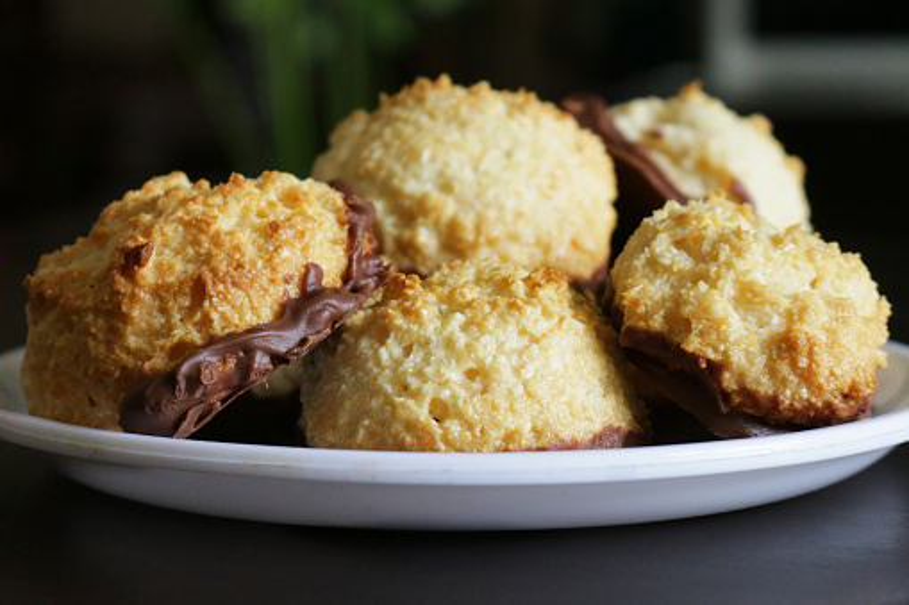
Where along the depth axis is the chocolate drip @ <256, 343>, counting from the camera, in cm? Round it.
Its depth is about 21 cm.
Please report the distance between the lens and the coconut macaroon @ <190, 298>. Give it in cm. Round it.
Somewhere near 22 cm.
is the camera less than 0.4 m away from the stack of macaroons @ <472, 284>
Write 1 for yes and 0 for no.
1
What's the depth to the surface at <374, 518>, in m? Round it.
Around 0.20 m.
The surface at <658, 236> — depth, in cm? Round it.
Depth: 24 cm.
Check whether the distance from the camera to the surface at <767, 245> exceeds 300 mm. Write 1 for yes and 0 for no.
0
